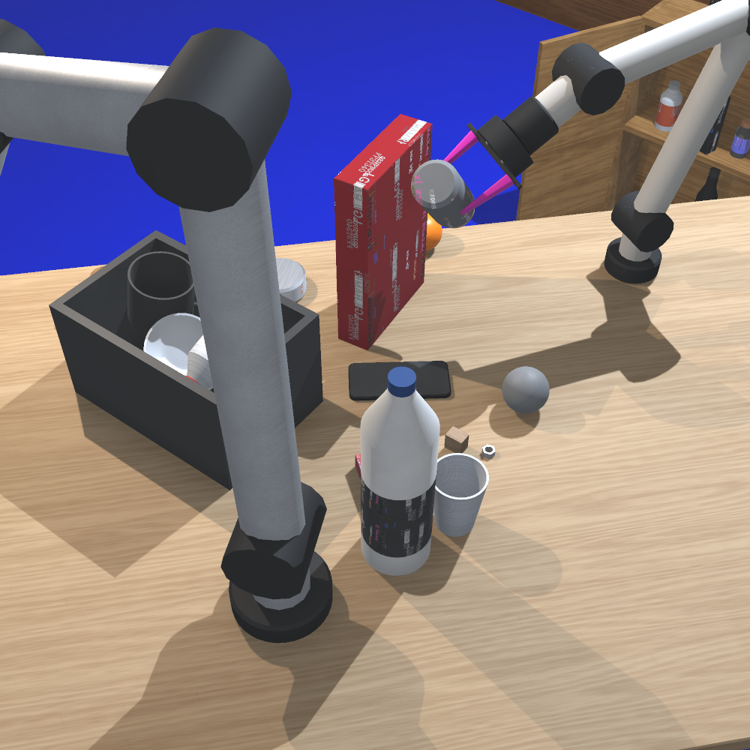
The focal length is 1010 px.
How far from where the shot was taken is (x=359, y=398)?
144.8 centimetres

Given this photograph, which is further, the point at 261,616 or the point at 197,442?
the point at 197,442

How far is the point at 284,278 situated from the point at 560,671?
29.20 inches

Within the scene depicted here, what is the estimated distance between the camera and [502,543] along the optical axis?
1.284m

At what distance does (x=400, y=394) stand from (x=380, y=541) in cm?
23.6

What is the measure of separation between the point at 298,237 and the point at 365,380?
164.3 cm

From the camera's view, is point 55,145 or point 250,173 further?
point 55,145

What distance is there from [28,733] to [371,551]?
43.6cm

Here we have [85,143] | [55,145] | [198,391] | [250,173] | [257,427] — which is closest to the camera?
[250,173]

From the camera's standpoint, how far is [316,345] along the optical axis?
1.362 metres

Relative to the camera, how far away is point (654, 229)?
156.0 centimetres

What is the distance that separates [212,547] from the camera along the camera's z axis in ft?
4.191

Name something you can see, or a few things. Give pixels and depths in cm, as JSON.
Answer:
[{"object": "mug", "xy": [158, 283], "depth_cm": 141.9}, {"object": "bottle", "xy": [398, 476], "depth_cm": 110.7}]

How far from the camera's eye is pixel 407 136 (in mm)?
1397

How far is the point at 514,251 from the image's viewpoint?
169.0cm

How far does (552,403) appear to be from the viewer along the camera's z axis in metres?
1.451

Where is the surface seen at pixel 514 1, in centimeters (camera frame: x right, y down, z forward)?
(56.4, -150.6, 406.4)

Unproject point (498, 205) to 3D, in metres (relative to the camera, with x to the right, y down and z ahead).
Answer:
(0.387, -0.530, 3.157)
